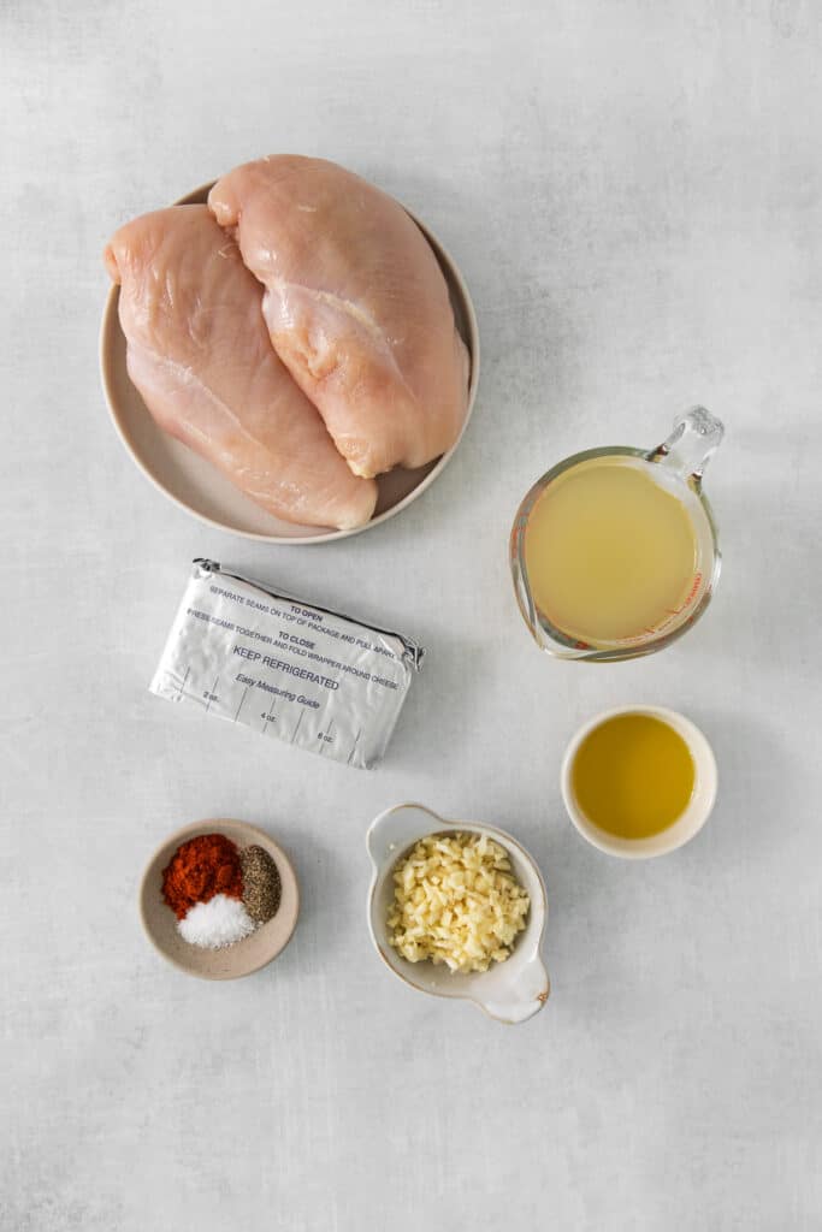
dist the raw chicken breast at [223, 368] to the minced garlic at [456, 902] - 260 millimetres
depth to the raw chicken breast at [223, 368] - 620 millimetres
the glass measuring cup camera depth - 621 millimetres
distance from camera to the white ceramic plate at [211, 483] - 658 millimetres
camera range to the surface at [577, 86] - 682 millimetres
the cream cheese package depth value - 658 millimetres
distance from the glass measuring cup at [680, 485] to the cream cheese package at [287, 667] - 197 millimetres
